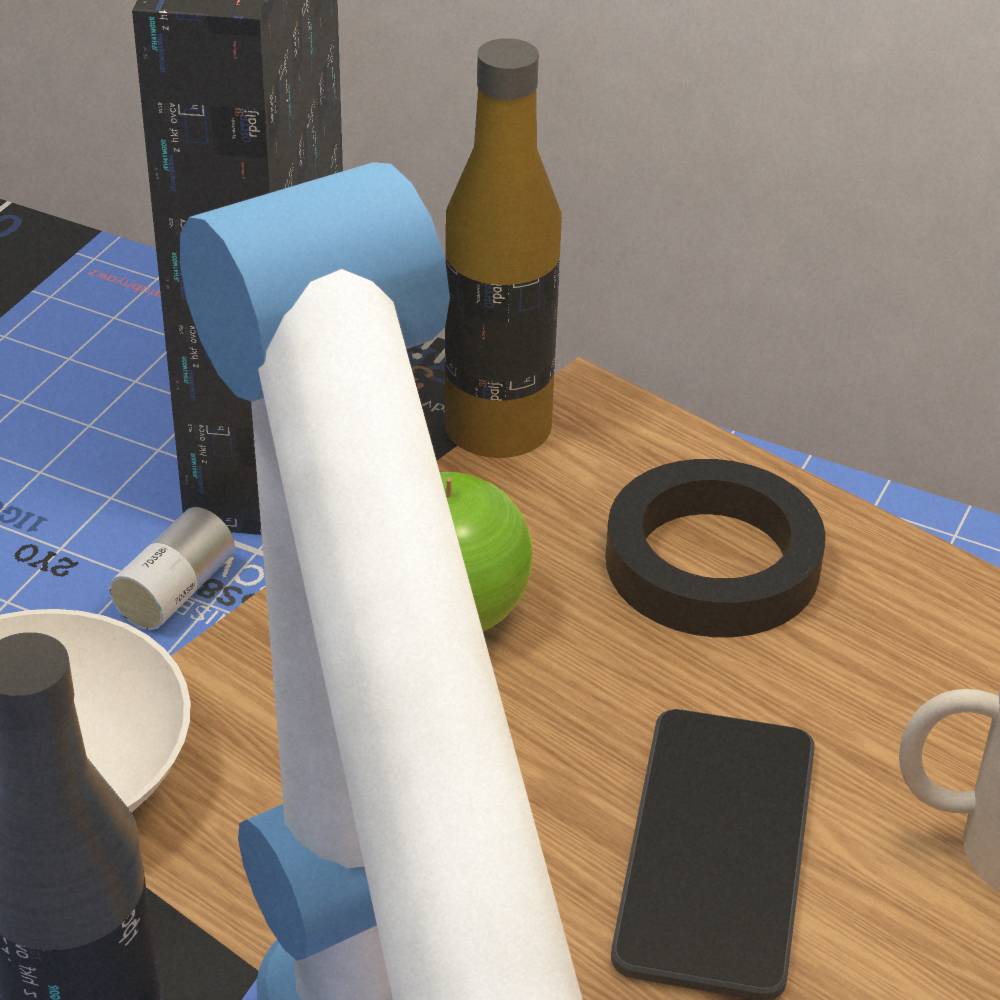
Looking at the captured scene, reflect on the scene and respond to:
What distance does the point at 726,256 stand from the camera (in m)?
1.516

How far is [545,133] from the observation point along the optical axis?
5.004 feet

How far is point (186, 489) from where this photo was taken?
1.092 metres

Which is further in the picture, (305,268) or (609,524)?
(609,524)

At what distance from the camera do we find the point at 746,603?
3.425 ft

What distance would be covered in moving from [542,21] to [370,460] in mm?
958

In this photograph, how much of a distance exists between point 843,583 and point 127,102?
84.9 cm

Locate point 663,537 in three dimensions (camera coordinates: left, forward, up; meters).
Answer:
(-0.086, 1.114, -0.020)

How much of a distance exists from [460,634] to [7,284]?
80.5 centimetres

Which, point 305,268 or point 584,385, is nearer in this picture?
point 305,268

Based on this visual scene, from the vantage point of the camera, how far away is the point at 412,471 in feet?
1.876

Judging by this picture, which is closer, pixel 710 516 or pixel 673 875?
pixel 673 875

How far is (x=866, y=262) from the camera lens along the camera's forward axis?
4.808 feet

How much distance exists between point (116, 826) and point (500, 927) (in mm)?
305

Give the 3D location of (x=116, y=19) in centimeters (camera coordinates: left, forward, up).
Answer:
(29.8, 164.8, 37.4)

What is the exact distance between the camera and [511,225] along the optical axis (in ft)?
3.500

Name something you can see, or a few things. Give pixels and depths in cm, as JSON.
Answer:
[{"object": "phone", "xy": [716, 856], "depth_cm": 94.0}, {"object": "bottle", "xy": [502, 268], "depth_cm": 107.9}]

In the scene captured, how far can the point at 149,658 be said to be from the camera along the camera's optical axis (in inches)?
39.07
